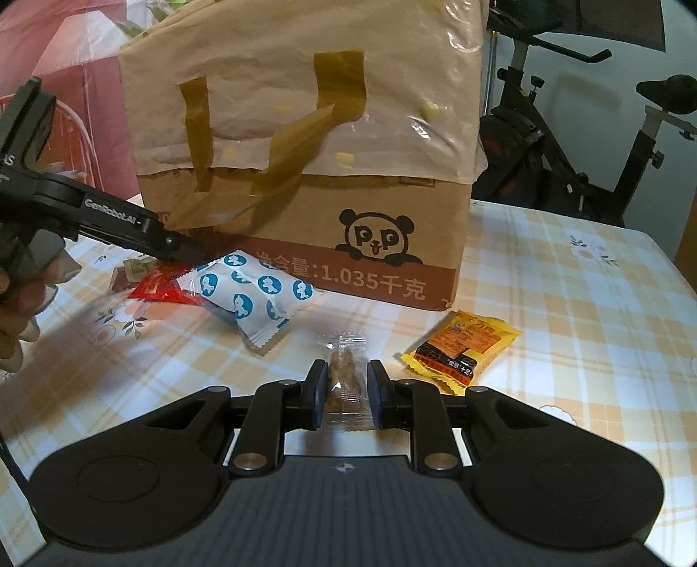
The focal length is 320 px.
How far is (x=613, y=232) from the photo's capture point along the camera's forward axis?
0.316 metres

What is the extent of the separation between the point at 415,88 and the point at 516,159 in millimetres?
1156

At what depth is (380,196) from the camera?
0.591ft

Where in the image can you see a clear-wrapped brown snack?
(346,375)

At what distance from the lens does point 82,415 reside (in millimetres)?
144

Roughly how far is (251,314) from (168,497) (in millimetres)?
157

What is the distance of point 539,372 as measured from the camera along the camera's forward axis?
0.160m

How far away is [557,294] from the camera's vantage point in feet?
0.716

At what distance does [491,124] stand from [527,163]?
23.3 cm

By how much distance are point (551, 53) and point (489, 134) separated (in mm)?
516

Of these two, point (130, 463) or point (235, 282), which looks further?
point (235, 282)

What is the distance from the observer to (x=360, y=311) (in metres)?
0.217

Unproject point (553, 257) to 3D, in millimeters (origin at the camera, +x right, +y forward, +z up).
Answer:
(200, 264, 30)

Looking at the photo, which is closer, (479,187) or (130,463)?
(130,463)

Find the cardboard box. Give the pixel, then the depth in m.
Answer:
[305,244], 0.220 m

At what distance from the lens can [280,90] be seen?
0.162 m

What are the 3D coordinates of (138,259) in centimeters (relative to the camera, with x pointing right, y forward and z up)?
(-20.4, 27.5, 2.9)

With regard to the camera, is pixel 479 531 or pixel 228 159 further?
pixel 228 159

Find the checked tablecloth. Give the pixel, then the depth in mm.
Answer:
[566,305], 206 mm

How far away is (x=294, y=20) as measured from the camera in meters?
0.132
